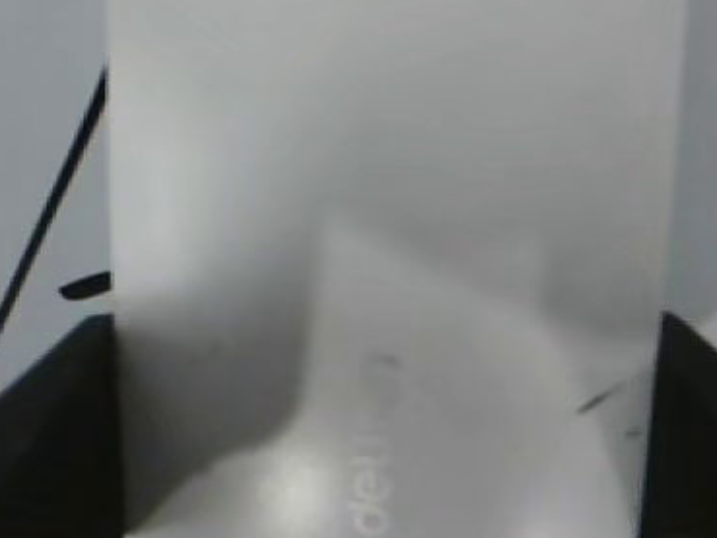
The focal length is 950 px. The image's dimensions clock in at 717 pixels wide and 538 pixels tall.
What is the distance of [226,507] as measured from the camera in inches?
4.33

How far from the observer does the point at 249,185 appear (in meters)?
0.10

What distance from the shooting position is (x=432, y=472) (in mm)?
108

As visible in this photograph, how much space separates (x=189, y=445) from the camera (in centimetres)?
10.8

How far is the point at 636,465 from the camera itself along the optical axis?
0.11 metres

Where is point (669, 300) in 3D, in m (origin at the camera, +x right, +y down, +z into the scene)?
(0.042, 0.004, 0.129)

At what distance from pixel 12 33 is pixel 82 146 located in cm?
1.8

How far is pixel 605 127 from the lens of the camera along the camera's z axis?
0.10 m

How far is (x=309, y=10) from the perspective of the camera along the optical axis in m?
0.09

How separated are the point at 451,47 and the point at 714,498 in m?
0.05

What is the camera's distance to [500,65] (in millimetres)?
94

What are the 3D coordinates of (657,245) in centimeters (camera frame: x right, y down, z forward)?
(3.2, -0.2, 10.1)

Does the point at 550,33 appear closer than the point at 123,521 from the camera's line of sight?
Yes

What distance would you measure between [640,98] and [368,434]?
0.152ft

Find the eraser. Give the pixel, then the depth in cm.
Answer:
(389, 230), 9.9 cm

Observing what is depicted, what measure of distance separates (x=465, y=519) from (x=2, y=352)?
3.02 inches
